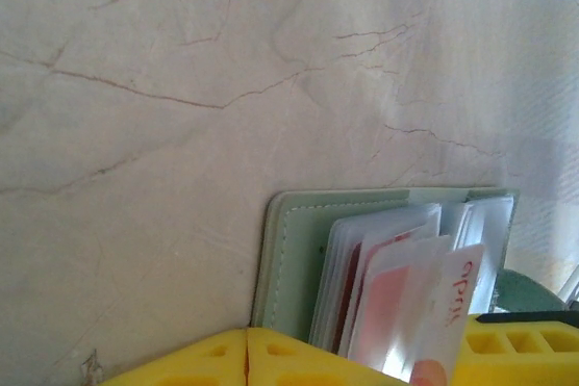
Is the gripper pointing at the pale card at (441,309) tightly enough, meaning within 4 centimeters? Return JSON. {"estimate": false}
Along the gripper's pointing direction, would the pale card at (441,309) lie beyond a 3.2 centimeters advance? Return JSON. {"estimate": false}
